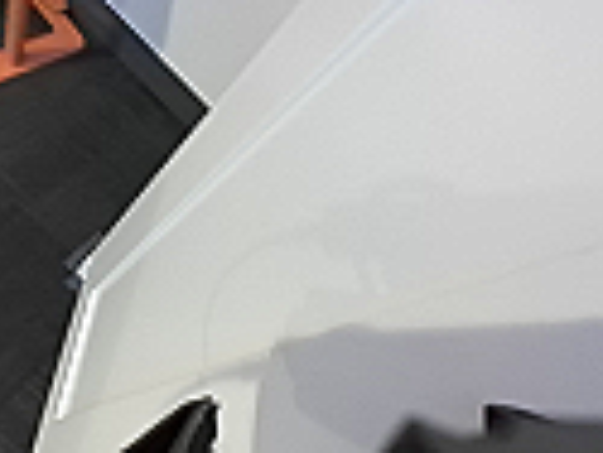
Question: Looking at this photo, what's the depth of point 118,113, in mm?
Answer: Around 1049 mm.

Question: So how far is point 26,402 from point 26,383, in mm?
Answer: Around 32 mm.

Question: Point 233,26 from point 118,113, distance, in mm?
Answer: Around 355 mm.

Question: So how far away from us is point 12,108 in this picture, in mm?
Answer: Around 871 mm.

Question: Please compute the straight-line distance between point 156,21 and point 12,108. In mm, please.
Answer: Around 393 mm.

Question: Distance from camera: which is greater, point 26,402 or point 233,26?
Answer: Point 233,26.

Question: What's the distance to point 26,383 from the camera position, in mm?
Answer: Around 700 mm.

